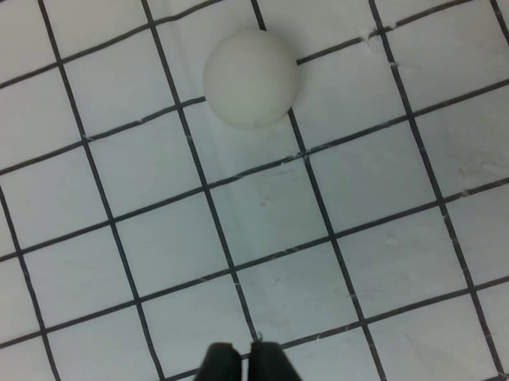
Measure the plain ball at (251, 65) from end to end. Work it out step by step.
Physical size: about 4.1 cm
Edges: (251, 29), (251, 129)
Size in the image = 129 - 29 = 100 px
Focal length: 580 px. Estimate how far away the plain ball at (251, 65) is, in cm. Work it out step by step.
Depth = focal length * physical size / size in the image = 580 * 4.1 / 100 = 23.8 cm
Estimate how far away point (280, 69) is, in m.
0.24
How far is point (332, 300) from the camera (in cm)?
25.8
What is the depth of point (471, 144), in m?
0.25
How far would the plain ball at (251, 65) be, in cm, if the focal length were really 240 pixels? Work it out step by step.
Depth = focal length * physical size / size in the image = 240 * 4.1 / 100 = 9.8 cm
